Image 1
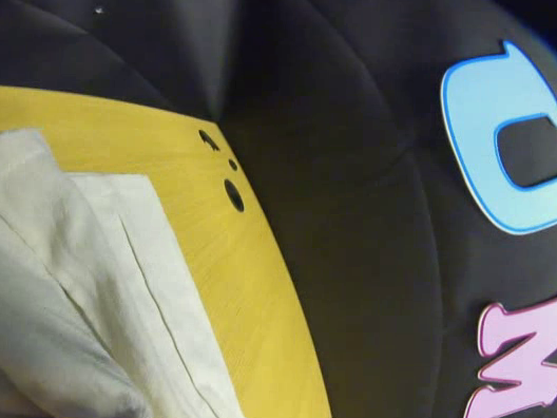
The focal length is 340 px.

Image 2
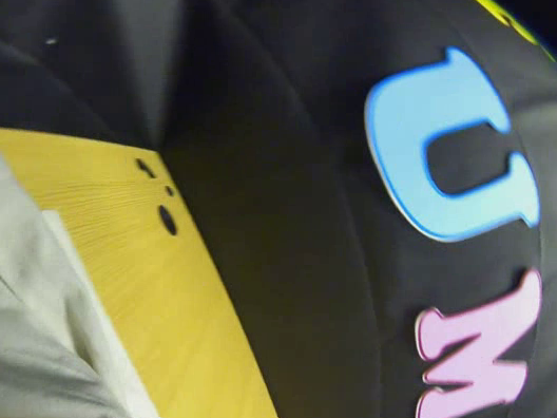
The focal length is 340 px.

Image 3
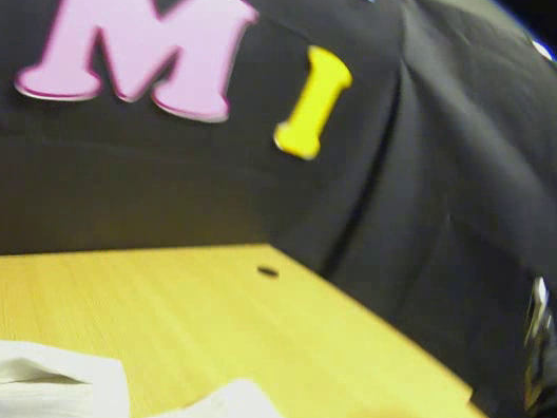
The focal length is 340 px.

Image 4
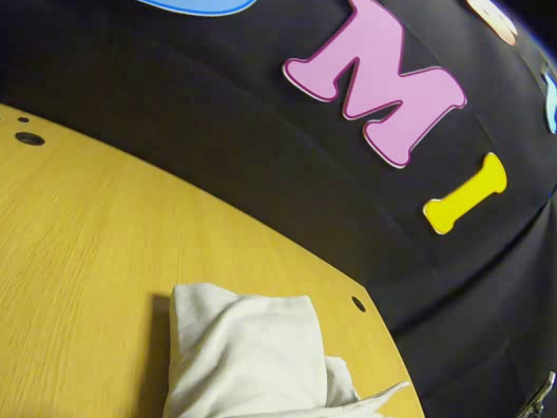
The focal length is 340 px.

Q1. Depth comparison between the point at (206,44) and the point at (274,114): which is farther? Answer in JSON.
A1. {"answer": "point at (274,114)"}

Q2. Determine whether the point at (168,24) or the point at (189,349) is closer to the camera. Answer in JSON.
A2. {"answer": "point at (189,349)"}

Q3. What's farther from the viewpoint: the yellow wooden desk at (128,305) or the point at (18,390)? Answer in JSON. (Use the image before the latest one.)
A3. {"answer": "yellow wooden desk at (128,305)"}

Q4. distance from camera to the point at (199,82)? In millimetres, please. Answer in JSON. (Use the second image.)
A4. {"answer_mm": 582}

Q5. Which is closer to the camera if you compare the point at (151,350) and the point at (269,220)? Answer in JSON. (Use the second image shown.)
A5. {"answer": "point at (151,350)"}

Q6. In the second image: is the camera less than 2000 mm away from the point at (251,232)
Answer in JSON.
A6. {"answer": true}

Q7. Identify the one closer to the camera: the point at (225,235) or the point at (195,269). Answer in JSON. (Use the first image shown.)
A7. {"answer": "point at (195,269)"}

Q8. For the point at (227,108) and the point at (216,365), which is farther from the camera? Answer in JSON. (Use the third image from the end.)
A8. {"answer": "point at (227,108)"}

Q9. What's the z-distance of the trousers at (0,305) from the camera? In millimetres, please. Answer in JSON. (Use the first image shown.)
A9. {"answer_mm": 79}

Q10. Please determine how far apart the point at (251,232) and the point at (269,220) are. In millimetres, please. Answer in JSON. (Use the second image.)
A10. {"answer_mm": 46}

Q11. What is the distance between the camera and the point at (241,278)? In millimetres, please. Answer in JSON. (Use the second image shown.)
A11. {"answer_mm": 635}

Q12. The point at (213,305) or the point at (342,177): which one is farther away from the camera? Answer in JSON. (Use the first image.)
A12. {"answer": "point at (342,177)"}

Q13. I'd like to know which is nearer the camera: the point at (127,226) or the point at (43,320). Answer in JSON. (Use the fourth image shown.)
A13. {"answer": "point at (43,320)"}

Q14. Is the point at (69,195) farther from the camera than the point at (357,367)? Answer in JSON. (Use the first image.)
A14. {"answer": false}

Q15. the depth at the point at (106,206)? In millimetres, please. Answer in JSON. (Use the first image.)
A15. {"answer_mm": 180}

